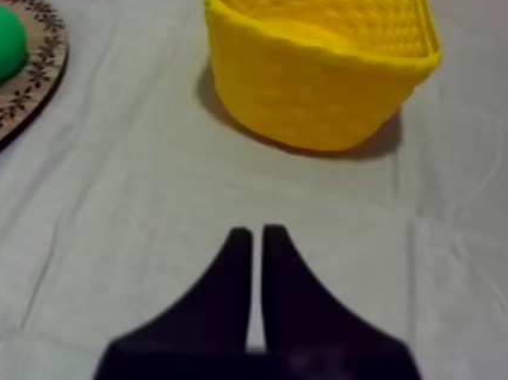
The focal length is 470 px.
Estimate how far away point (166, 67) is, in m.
0.41
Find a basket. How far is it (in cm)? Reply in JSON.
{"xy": [297, 66], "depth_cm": 30.5}
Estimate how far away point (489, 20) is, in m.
0.62
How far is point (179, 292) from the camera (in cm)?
27.2
